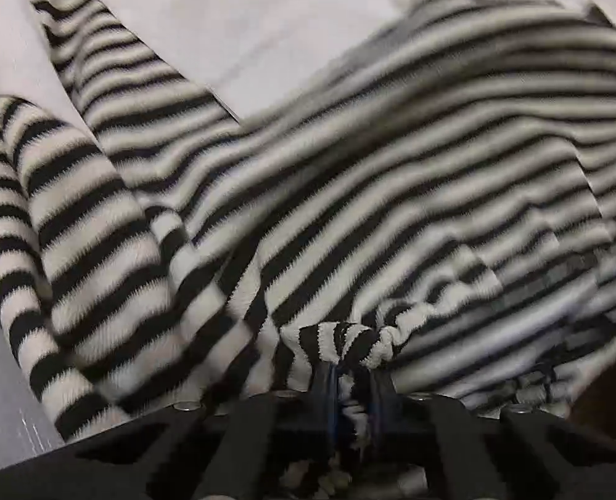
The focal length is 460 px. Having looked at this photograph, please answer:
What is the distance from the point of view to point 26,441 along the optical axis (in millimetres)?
145

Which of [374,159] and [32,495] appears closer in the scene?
[32,495]

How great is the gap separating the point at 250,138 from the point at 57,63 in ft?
0.344

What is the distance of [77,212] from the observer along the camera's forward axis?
0.137 metres

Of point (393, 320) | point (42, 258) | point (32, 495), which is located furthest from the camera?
point (393, 320)

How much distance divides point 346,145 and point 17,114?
0.130 metres

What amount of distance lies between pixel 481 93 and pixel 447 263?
80 millimetres

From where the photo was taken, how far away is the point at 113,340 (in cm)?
13.2

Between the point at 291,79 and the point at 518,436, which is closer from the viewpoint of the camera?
the point at 518,436

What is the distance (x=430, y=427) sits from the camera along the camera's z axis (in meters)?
0.087

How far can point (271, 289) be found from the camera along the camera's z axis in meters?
0.169

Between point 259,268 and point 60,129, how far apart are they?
91 millimetres

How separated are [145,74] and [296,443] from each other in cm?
16.1

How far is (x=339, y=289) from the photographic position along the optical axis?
0.170 meters

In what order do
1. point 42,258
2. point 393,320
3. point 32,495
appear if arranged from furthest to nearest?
point 393,320, point 42,258, point 32,495

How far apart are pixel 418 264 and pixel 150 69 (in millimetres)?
140

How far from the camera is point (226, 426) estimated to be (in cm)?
8.8

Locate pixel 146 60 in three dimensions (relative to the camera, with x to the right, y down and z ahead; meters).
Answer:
(-0.073, -0.084, 0.183)

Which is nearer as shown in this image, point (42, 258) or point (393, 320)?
point (42, 258)

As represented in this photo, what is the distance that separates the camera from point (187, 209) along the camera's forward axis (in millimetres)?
171

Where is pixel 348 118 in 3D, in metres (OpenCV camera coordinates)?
(0.015, -0.052, 0.176)

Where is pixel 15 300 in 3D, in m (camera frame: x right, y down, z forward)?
(-0.092, 0.015, 0.122)

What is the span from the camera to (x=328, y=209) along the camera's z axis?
17.7 centimetres
